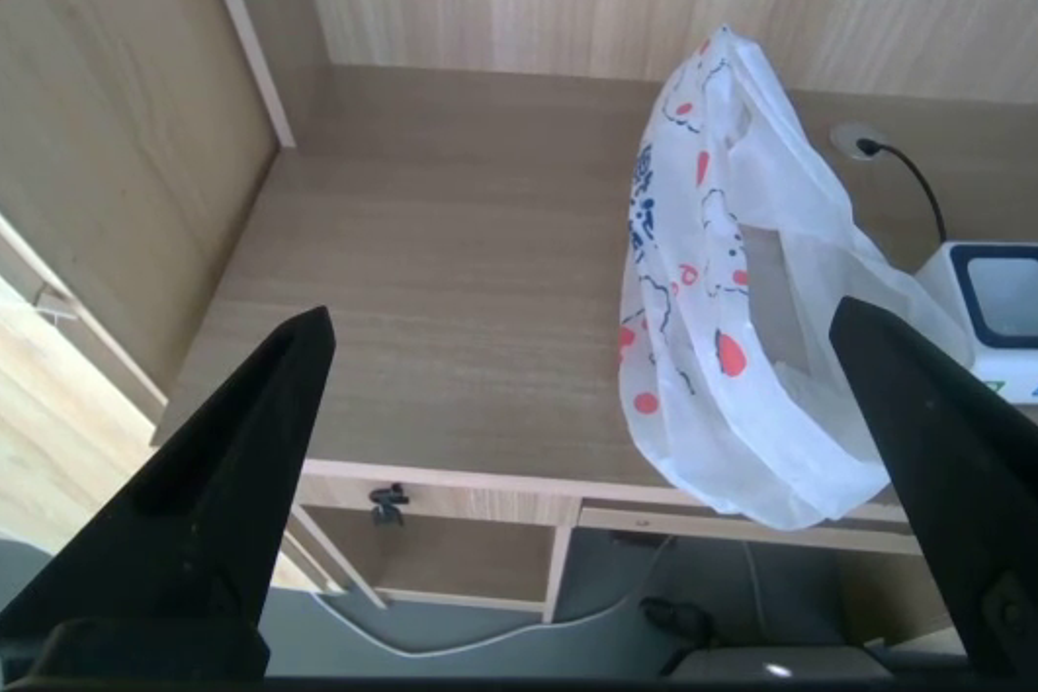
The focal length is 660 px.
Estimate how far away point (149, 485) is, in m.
0.084
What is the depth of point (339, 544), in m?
0.762
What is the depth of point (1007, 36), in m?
0.602
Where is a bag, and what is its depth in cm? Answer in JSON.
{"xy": [735, 300], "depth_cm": 36.9}
